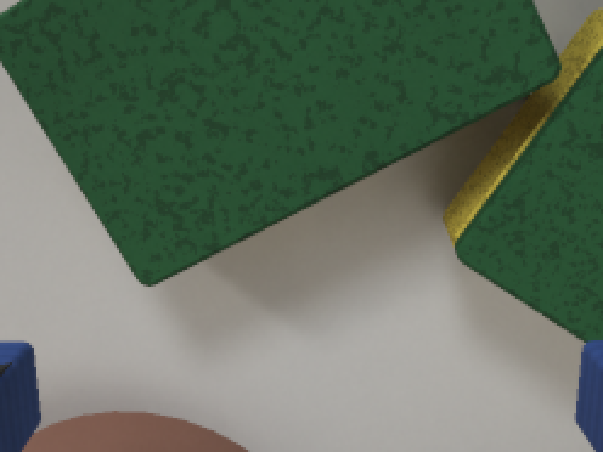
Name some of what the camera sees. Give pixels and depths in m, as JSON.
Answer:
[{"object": "sponge", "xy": [280, 30], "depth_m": 0.140}]

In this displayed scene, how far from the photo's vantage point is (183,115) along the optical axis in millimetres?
145

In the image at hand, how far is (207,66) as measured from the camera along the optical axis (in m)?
0.14

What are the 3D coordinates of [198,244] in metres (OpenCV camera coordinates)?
(-0.021, 0.004, 0.152)

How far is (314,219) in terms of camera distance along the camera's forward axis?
7.10 inches

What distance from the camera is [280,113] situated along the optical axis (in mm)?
144

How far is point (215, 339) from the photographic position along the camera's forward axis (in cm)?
19.1

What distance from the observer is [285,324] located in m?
0.19

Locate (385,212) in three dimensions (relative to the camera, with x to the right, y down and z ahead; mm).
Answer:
(19, -3, 179)

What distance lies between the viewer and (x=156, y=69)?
0.469 feet

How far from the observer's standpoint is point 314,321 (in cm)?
18.8
